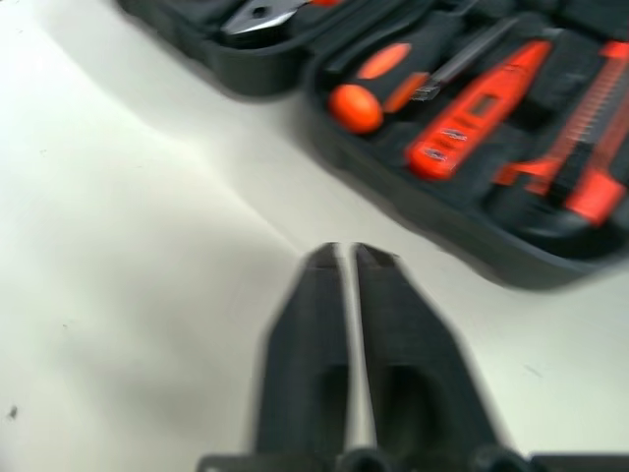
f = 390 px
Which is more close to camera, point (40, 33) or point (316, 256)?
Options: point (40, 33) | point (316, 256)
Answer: point (316, 256)
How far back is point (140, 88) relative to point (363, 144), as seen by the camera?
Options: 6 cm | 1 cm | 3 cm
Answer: 3 cm
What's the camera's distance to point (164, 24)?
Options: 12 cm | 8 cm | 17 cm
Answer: 17 cm
